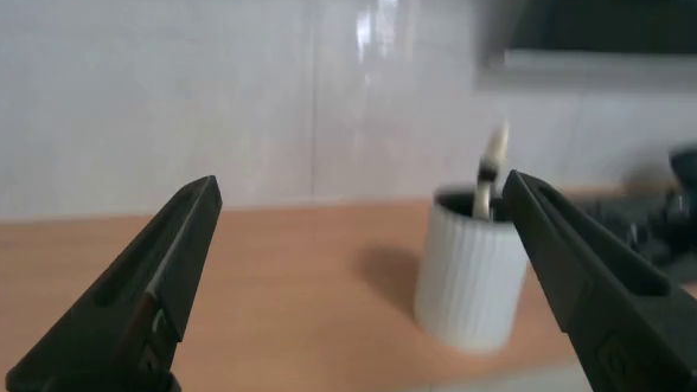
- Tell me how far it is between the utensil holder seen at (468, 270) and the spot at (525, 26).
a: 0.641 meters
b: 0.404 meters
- a
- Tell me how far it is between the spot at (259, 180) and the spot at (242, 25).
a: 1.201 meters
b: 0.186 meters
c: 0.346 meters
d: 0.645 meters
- c
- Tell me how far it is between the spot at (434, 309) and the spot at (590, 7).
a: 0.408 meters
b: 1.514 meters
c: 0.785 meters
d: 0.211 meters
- c
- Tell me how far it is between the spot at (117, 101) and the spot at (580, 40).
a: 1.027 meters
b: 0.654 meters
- a
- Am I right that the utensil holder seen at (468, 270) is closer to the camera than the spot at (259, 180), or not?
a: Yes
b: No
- a
